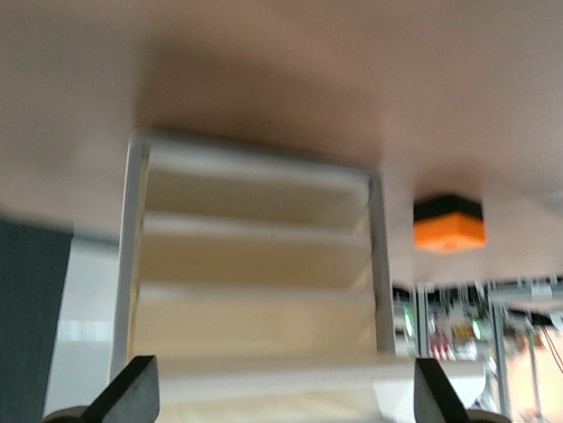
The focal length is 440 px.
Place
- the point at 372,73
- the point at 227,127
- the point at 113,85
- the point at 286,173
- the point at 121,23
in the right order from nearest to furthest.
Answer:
the point at 121,23, the point at 372,73, the point at 113,85, the point at 227,127, the point at 286,173

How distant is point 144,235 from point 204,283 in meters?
0.075

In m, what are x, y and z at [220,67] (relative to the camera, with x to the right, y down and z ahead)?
(-0.046, -0.110, 0.339)

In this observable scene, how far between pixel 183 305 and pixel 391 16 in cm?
31.0

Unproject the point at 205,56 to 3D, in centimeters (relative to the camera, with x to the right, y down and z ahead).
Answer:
(-5.5, -11.4, 32.6)

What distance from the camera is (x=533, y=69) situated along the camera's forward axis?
1.032 feet

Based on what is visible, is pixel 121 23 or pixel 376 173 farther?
pixel 376 173

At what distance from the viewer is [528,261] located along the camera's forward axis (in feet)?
3.364

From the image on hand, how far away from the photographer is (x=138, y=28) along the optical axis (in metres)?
0.301

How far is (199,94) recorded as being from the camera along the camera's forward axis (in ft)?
1.241

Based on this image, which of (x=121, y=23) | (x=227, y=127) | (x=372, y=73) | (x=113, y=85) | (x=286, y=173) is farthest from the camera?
(x=286, y=173)

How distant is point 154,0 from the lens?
0.275 metres

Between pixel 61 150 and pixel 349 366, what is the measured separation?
0.390 meters

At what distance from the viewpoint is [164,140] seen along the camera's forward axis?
1.452 ft

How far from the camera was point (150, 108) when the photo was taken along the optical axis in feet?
1.326

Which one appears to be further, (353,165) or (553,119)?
(353,165)

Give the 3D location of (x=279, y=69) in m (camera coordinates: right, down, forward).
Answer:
(-0.001, -0.109, 0.336)

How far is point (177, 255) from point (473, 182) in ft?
1.226

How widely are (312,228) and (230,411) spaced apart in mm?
201

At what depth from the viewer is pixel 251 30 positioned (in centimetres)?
29.6

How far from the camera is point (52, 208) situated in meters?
0.722

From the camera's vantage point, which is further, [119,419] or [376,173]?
[376,173]

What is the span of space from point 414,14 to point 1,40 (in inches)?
11.31
